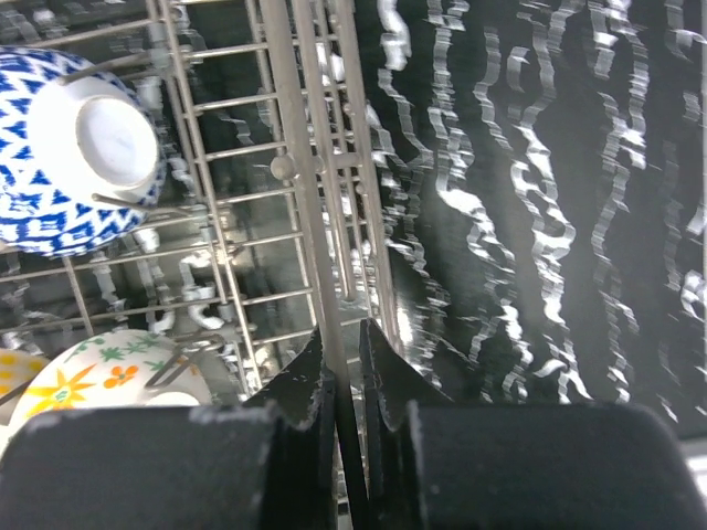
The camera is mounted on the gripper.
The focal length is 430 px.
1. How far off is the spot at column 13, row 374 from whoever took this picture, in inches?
approx. 10.5in
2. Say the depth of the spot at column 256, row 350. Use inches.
approx. 14.3in
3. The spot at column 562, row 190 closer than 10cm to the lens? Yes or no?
no
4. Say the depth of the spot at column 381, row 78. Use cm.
approx. 30.1cm
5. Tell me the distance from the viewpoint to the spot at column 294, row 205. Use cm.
approx. 32.9cm
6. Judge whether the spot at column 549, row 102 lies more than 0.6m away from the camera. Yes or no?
no
